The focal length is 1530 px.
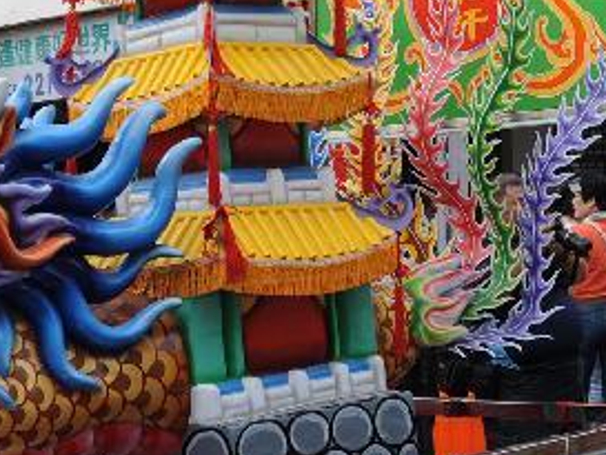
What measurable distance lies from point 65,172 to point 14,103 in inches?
11.9

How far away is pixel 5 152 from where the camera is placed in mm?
3672

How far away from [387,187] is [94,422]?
4.71 ft

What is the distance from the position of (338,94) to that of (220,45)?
35 cm

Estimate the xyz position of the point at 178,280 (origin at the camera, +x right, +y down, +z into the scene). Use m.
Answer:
(-0.32, 0.14, 3.89)

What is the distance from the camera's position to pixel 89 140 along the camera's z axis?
3.80 m

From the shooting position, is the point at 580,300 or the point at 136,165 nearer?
the point at 136,165

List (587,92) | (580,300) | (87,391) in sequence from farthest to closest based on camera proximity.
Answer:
(580,300) > (587,92) > (87,391)

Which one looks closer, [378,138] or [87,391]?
[87,391]

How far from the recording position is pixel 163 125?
397 centimetres

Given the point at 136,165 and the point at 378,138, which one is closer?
the point at 136,165

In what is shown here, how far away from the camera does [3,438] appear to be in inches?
139

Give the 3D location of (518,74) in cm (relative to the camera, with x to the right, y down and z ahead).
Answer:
(69, -49, 488)

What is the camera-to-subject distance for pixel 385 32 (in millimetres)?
5353

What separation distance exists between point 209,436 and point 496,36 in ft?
5.91

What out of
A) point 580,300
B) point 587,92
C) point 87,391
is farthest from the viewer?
point 580,300

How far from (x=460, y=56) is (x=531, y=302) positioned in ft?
2.81

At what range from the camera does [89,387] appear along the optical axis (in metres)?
3.65

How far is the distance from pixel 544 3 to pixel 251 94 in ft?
4.26

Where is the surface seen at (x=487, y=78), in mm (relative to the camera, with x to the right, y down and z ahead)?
(597, -482, 4960)

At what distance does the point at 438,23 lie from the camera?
203 inches

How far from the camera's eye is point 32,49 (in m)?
13.7

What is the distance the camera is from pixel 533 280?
483cm
